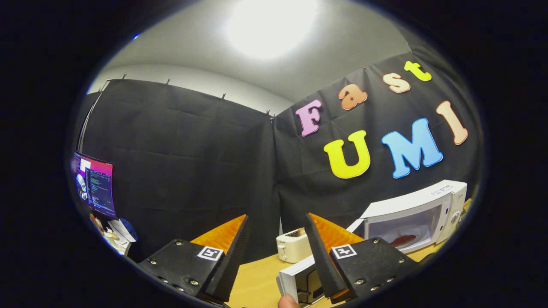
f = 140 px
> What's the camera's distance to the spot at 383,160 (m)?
0.625 meters
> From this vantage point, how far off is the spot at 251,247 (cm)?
76.8 centimeters
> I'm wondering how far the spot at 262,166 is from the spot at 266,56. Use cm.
181.9 centimeters
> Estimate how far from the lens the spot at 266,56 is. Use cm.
149.6 centimeters
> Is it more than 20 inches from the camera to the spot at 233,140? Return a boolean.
true
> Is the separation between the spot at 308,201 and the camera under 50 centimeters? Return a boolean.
false
